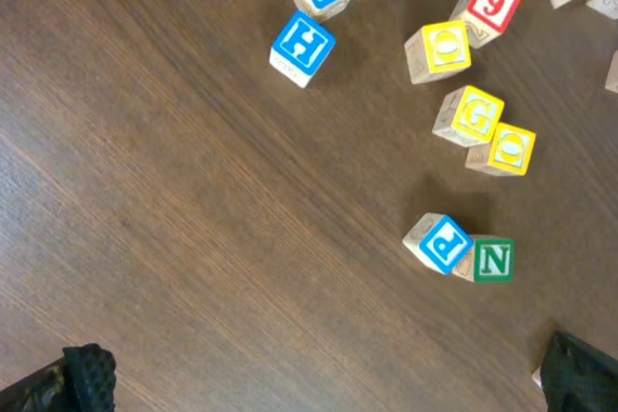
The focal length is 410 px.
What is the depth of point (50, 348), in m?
0.268
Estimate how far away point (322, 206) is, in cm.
29.1
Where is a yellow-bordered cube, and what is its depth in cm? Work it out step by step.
Location: (470, 113)
Edges: (458, 143), (480, 89)
Apparent size = √((480 − 458)² + (143 − 89)²) = 58 px
Real size ≈ 3.8 cm
Distance = focal length × real size / apparent size = 410 × 3.8 / 58 = 26.9 cm
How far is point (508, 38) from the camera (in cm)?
30.6
